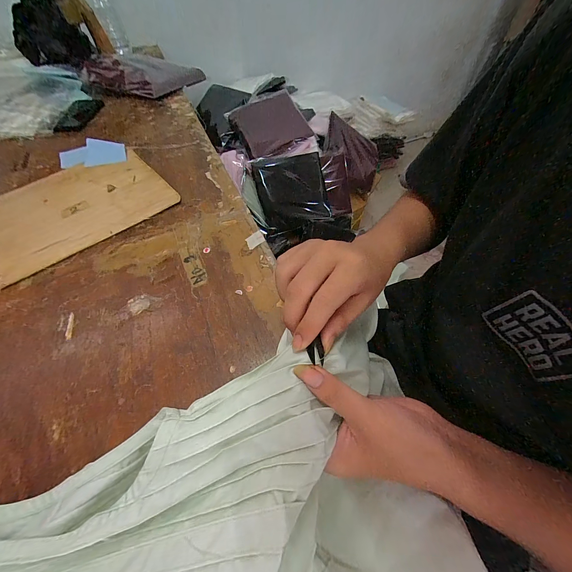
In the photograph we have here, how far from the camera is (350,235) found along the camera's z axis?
1103mm

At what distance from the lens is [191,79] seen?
0.78 meters

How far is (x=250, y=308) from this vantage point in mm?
318

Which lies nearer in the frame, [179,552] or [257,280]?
[179,552]

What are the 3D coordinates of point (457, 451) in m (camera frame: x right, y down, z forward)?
(0.118, 0.114, 0.173)

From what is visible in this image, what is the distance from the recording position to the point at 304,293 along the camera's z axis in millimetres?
193

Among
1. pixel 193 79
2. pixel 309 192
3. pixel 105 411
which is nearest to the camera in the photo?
pixel 105 411

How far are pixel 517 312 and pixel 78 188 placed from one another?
66.6cm

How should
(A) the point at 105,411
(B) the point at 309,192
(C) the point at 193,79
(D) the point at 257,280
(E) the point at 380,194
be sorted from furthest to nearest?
(E) the point at 380,194 → (B) the point at 309,192 → (C) the point at 193,79 → (D) the point at 257,280 → (A) the point at 105,411

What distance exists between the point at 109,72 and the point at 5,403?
0.84 m

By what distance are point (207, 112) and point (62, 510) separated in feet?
4.26

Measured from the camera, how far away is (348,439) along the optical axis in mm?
181

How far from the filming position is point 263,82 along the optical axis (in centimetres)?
105.7

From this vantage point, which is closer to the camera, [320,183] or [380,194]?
[320,183]

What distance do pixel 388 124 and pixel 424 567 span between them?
5.684 feet

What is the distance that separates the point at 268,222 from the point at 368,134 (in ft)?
2.97

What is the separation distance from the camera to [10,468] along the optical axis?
230mm

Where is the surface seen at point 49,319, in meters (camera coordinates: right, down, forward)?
(-0.295, 0.041, 0.315)

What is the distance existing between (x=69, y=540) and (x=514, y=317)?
1.270 feet

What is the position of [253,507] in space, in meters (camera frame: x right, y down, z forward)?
(-0.020, 0.134, 0.154)

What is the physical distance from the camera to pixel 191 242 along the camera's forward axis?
1.274ft

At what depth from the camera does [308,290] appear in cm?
19.3

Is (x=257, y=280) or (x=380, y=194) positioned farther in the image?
(x=380, y=194)
